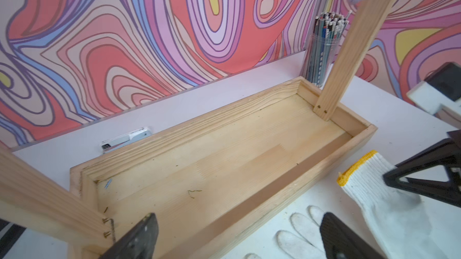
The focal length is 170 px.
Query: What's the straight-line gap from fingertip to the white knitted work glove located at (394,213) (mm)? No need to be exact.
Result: 287 mm
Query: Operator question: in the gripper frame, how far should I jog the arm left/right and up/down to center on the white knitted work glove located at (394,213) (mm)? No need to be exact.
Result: right by 228 mm / down by 136 mm
